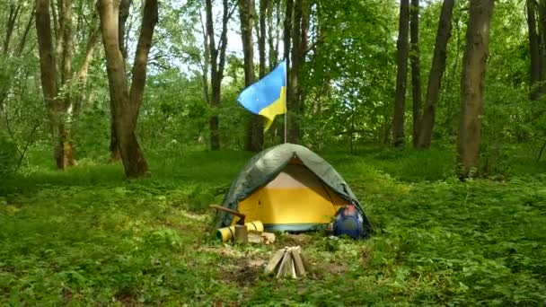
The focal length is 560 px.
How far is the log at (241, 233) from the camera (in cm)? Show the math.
Endpoints: (241, 224), (241, 243)
True span ~ 27.7 cm
Apparent span = 243 - 224 = 19 px
Distance = focal length * true span / apparent span = 560 * 27.7 / 19 = 816.4 cm
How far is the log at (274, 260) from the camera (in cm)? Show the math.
Endpoints: (282, 248), (265, 274)
True span ~ 36.2 cm
Apparent span = sqrt((282 - 265)**2 + (274 - 248)**2) = 31 px
Distance = focal length * true span / apparent span = 560 * 36.2 / 31 = 653.9 cm
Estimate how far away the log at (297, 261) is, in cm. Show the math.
Endpoints: (295, 246), (301, 276)
True span ~ 35.7 cm
Apparent span = sqrt((301 - 295)**2 + (276 - 246)**2) = 31 px
Distance = focal length * true span / apparent span = 560 * 35.7 / 31 = 644.9 cm
